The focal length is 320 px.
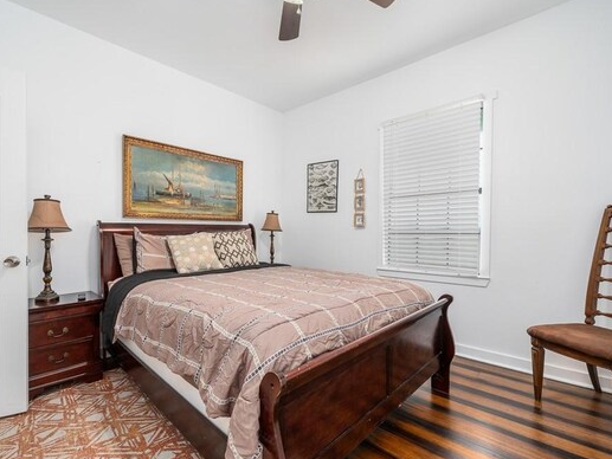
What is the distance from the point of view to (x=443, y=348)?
2337 millimetres

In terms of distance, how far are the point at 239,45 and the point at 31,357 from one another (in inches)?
121

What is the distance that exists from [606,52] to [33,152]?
4.42 meters

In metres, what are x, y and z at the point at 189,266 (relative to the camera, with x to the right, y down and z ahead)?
(-1.05, 0.34, 2.84)

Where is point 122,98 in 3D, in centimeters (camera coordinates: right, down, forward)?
(-179, -127, 308)

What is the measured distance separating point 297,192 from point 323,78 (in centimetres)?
148

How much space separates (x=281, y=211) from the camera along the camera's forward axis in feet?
15.5

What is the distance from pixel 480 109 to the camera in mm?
3025

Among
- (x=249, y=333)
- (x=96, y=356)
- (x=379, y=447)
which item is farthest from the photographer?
(x=96, y=356)

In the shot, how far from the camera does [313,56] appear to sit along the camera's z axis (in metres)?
3.26

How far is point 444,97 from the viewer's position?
321 centimetres

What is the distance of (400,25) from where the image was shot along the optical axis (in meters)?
2.80

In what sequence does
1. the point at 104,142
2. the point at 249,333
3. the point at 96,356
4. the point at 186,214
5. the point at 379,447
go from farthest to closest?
the point at 186,214 → the point at 104,142 → the point at 96,356 → the point at 379,447 → the point at 249,333

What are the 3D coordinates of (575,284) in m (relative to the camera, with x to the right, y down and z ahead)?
(2.06, 0.43, 2.56)

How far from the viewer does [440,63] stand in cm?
324

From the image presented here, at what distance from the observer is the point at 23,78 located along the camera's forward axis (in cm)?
205

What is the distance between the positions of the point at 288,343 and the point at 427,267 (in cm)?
246

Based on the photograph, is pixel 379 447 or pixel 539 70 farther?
pixel 539 70

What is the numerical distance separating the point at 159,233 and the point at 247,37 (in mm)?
2045

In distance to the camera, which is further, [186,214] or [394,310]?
[186,214]

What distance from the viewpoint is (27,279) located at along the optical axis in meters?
2.27

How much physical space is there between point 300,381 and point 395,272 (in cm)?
258

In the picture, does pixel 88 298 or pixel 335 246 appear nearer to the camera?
pixel 88 298
